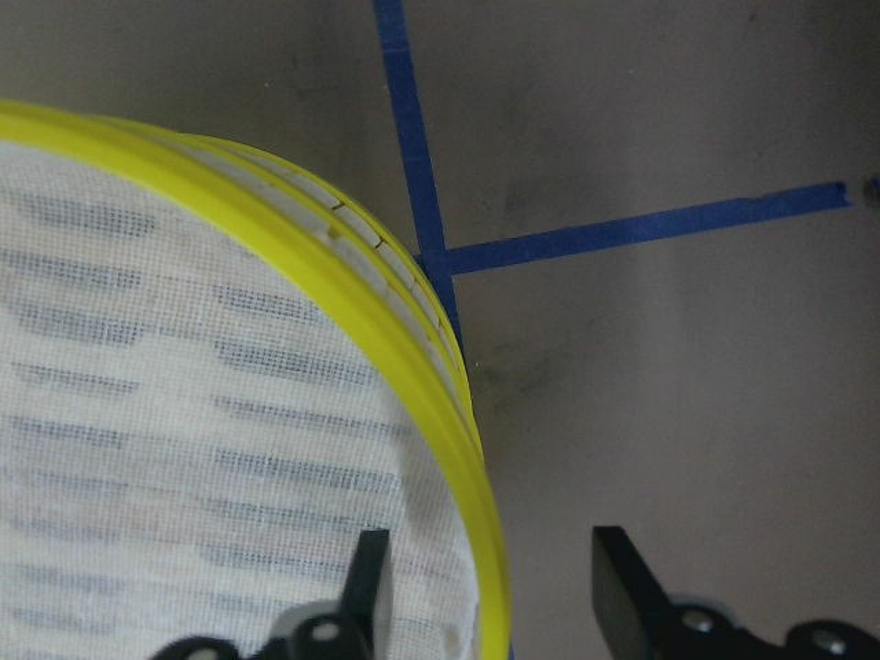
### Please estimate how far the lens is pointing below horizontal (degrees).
76

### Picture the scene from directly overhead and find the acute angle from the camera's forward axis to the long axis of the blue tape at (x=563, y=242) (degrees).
76

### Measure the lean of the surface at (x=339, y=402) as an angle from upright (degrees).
83

